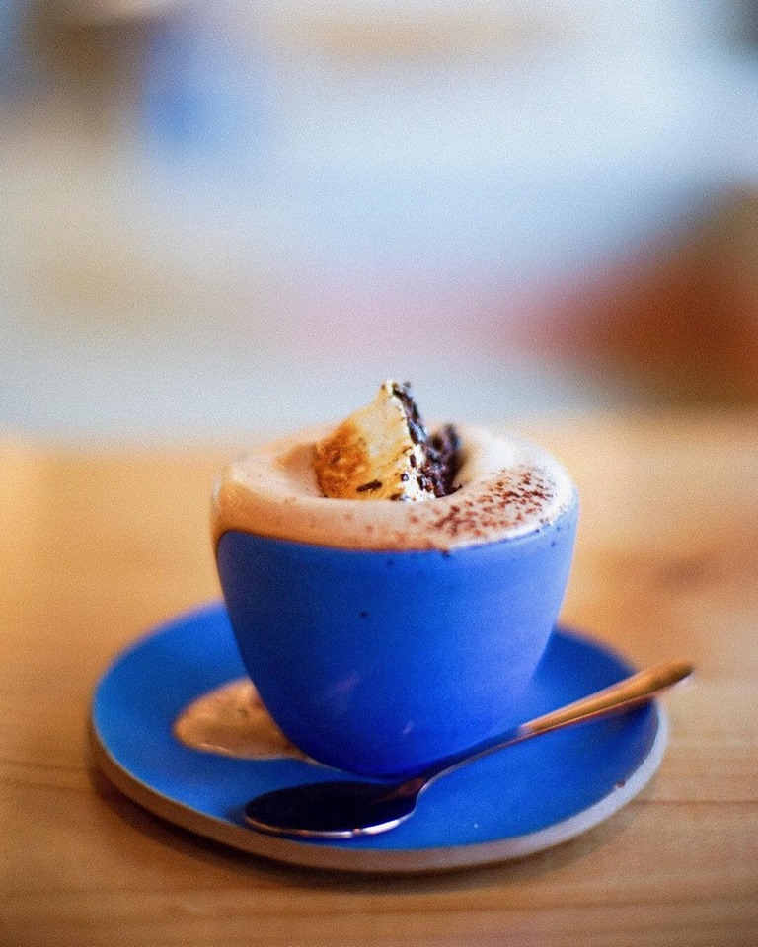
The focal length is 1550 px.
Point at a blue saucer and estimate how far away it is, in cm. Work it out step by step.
Position in the image: (446, 813)
Edges: (95, 738), (644, 781)
Apparent size = √((644 − 95)² + (781 − 738)²) = 551 px
Physical size ≈ 13.9 cm
Distance from the camera = focal length × physical size ÷ apparent size = 1550 × 13.9 ÷ 551 = 39.1 cm
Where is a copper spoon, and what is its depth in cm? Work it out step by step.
Position in the image: (403, 795)
Edges: (261, 831), (691, 669)
Apparent size = √((691 − 261)² + (831 − 669)²) = 460 px
Physical size ≈ 11.2 cm
Distance from the camera = focal length × physical size ÷ apparent size = 1550 × 11.2 ÷ 460 = 37.7 cm
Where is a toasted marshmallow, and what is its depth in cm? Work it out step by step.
Position in the image: (376, 452)
Edges: (327, 496), (414, 411)
Apparent size = √((414 − 327)² + (496 − 411)²) = 122 px
Physical size ≈ 3.2 cm
Distance from the camera = focal length × physical size ÷ apparent size = 1550 × 3.2 ÷ 122 = 40.7 cm
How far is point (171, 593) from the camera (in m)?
0.51
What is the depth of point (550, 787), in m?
0.39
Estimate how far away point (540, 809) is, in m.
0.38
